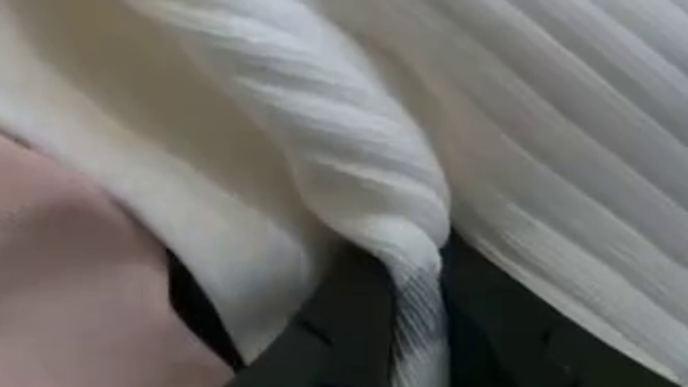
> what is distance of the ribbed cloth near column 388, row 215 to the camera
about 93 mm
> Give the depth of the spot at pixel column 537, row 85 relative to the camera.
about 92 mm
> 40 mm — is the spot at pixel column 638, row 350 closer than that to the camera? Yes or no?
no
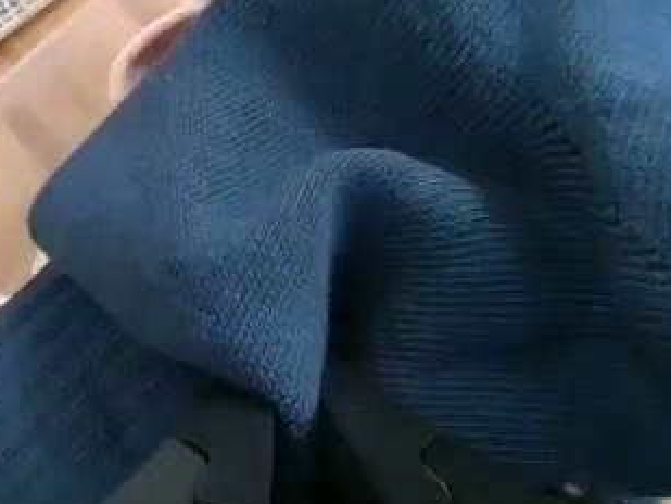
> what is distance of the spot at pixel column 16, row 46 to the camera
about 176 mm
> Give the depth of the spot at pixel column 517, row 170 relative to the camera.
about 103 mm
> 60 mm — is the dark blue knitted cloth near column 496, row 183 closer than that to the camera? Yes or no?
no
